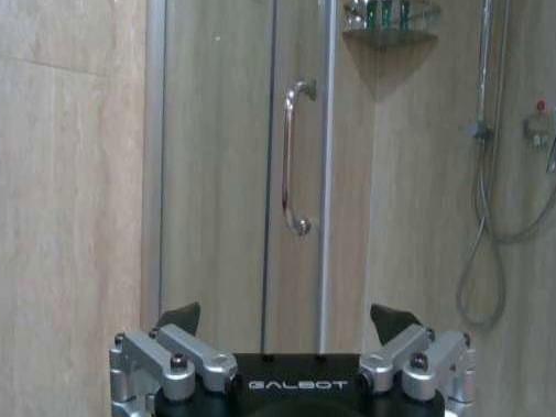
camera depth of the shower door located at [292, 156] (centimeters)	47
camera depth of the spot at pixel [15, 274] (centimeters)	64
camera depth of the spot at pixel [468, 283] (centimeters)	109
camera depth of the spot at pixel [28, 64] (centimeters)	62
